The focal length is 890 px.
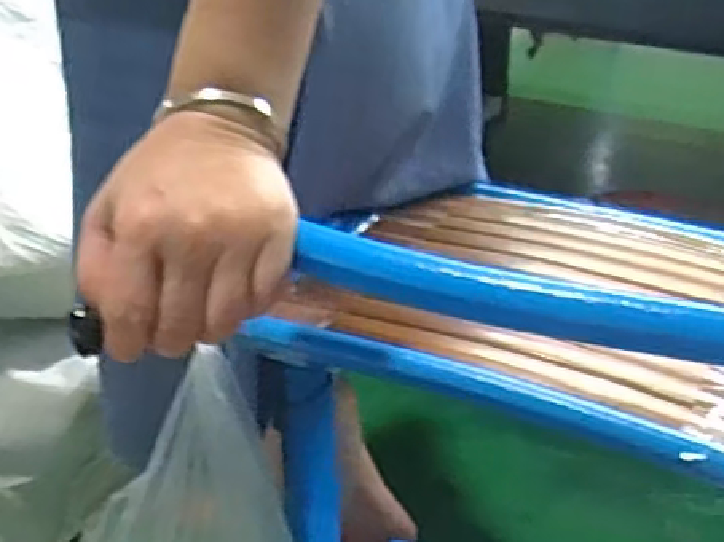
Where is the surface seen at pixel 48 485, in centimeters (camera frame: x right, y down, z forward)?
(-36.0, 24.8, 105.9)

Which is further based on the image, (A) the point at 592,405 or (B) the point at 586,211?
(B) the point at 586,211

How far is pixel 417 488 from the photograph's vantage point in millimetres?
1258

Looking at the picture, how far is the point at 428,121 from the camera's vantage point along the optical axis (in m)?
0.654

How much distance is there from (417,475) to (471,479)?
3.10 inches

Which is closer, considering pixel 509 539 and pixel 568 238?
pixel 568 238

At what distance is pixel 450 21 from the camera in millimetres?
659

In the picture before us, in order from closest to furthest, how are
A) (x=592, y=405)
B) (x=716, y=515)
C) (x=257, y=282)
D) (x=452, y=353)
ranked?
(x=257, y=282), (x=592, y=405), (x=452, y=353), (x=716, y=515)

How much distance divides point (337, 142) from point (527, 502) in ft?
2.453

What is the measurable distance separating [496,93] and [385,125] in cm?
194.1

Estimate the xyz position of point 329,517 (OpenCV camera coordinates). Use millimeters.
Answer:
(-26, 203, 739)

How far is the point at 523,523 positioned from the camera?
1176 millimetres

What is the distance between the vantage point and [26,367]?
3.474 feet

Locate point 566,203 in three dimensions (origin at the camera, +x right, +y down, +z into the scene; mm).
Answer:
(161, -53, 689)

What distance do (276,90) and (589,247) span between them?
0.954 feet

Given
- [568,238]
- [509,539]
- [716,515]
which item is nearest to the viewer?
[568,238]

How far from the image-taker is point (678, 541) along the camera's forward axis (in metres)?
1.061

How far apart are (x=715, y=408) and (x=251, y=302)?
0.248m

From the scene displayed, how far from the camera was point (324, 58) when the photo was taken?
0.567m

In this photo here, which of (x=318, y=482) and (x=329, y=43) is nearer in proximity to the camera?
(x=329, y=43)

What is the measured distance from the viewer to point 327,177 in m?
0.615

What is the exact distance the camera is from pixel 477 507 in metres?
1.214

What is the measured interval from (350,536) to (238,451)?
0.574 meters
